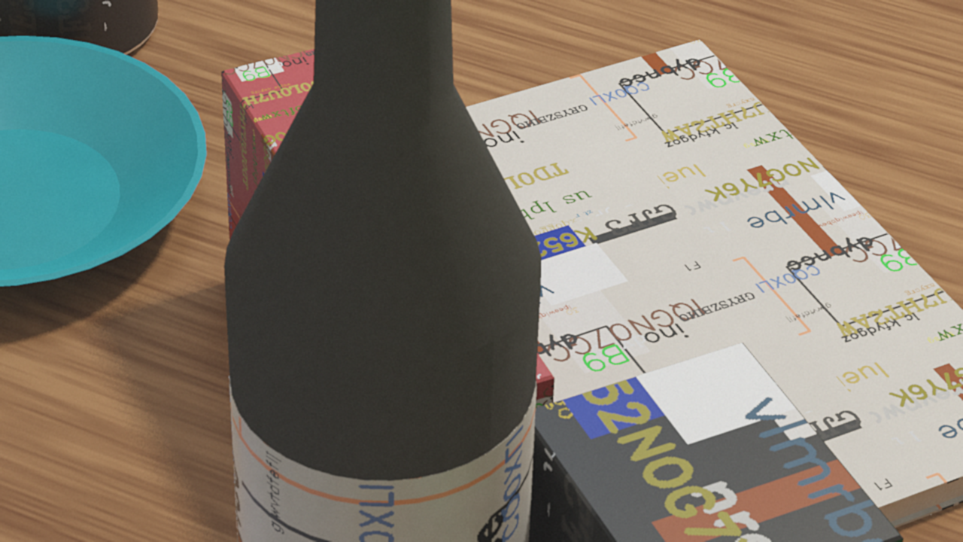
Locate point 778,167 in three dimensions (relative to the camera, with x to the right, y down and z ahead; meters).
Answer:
(0.106, -0.037, 0.948)

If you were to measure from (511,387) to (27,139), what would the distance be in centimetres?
38.2

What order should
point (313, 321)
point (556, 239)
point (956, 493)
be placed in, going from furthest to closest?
1. point (556, 239)
2. point (956, 493)
3. point (313, 321)

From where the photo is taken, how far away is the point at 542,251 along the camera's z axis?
0.909 meters

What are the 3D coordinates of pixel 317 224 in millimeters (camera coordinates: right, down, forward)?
(-37, -10, 599)

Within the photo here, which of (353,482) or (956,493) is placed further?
(956,493)

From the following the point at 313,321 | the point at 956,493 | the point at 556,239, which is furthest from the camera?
the point at 556,239

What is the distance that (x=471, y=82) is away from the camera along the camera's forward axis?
1.004 meters

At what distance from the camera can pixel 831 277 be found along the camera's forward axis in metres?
0.902

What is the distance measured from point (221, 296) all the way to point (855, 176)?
237 millimetres

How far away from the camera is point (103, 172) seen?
951 mm

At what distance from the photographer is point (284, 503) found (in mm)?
645

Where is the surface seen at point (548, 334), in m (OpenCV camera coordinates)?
(0.022, 0.021, 0.877)

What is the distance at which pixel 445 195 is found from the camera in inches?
23.55

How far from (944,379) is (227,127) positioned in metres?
0.248

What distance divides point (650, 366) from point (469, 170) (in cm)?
27.4

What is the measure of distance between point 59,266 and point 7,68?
0.363 feet

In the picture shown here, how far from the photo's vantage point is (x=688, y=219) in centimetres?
92.4

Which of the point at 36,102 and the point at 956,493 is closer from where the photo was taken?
the point at 956,493

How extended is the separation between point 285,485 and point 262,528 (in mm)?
23

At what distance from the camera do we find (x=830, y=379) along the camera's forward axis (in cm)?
86.3

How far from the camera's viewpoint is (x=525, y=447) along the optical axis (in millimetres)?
656
